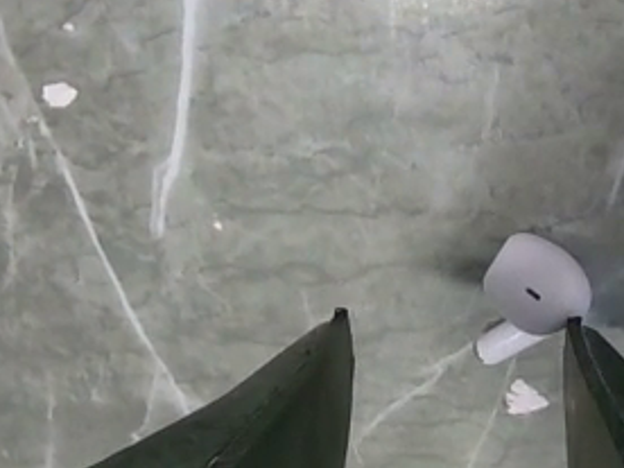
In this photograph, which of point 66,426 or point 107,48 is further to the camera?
point 66,426

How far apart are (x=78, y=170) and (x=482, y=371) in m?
0.090

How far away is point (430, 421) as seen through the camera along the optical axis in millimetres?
186

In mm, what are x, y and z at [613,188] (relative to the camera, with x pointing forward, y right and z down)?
(137, 48, -7)

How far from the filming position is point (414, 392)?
18.3cm

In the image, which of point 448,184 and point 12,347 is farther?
point 12,347

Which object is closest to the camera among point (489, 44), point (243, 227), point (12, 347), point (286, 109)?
point (489, 44)

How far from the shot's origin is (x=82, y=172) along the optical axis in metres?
0.189

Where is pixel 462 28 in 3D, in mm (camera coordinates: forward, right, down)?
(134, 23, -32)

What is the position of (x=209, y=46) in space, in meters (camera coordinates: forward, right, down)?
(0.158, -0.017, -0.032)

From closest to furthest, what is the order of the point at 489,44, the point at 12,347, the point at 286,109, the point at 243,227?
1. the point at 489,44
2. the point at 286,109
3. the point at 243,227
4. the point at 12,347

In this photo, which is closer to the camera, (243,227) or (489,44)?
(489,44)

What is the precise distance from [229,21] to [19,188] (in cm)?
7.1

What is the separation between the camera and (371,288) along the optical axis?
6.78 inches

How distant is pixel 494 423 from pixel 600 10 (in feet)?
0.297

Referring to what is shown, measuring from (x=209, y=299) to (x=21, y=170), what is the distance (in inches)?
1.82

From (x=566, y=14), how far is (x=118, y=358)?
0.454 feet

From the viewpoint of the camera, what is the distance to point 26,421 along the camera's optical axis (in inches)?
9.98

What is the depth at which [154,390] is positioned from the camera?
221 mm

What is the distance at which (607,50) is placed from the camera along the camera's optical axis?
126 mm

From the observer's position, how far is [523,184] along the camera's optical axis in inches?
5.69

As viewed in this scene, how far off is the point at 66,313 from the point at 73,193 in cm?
3.7

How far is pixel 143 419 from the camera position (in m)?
0.230
